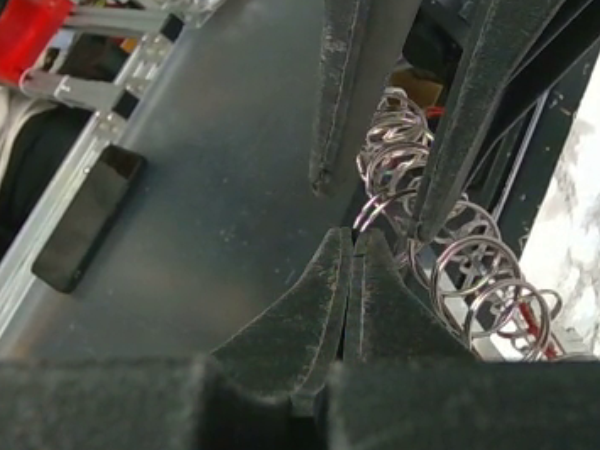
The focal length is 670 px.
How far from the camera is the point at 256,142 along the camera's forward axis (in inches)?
26.79

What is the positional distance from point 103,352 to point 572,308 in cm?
45.3

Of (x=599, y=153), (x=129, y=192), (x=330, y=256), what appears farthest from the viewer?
(x=129, y=192)

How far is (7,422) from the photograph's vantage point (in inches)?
1.39

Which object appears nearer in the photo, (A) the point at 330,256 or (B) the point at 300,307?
(B) the point at 300,307

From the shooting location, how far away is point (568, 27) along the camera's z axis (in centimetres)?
14.7

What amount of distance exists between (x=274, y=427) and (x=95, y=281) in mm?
726

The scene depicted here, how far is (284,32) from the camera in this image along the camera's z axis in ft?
2.39

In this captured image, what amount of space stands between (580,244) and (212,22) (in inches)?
21.95

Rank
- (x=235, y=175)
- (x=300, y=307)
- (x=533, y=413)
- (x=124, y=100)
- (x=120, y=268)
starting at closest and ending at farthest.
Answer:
(x=533, y=413)
(x=300, y=307)
(x=235, y=175)
(x=120, y=268)
(x=124, y=100)

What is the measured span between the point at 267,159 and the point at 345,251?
1.754ft

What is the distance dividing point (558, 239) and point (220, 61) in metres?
0.47

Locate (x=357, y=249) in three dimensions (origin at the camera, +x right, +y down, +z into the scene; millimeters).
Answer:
(11, 5, 131)

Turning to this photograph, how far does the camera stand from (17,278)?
2.732 ft

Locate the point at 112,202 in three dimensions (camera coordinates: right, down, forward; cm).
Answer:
(-20.4, -2.7, 76.2)

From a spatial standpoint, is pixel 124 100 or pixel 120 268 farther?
pixel 124 100

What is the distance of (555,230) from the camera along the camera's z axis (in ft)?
1.49

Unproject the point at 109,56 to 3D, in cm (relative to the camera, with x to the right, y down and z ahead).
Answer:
(-27.2, -24.3, 97.2)

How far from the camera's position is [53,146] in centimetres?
102.0

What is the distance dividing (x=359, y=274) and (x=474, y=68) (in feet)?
0.14

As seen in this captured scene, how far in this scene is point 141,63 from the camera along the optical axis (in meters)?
0.87

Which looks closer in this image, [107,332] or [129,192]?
[107,332]

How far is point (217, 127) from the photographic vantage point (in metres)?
0.73
